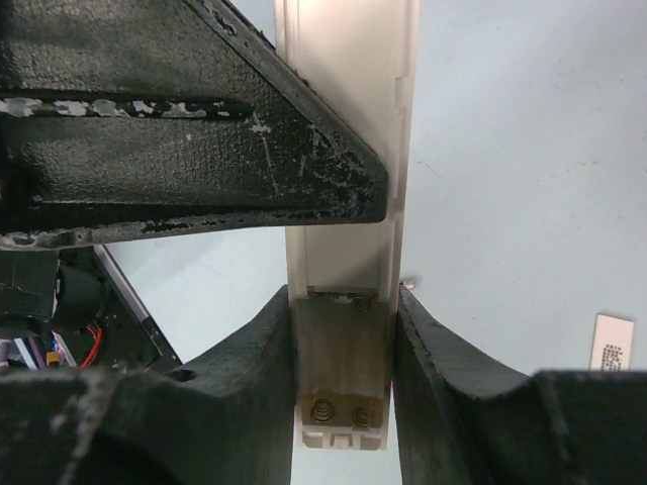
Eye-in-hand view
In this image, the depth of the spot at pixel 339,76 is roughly 8.9cm.
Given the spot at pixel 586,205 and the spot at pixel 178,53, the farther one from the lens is the spot at pixel 586,205.
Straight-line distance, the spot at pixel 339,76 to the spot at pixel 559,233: 37.2cm.
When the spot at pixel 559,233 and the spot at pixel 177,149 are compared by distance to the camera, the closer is the spot at pixel 177,149.
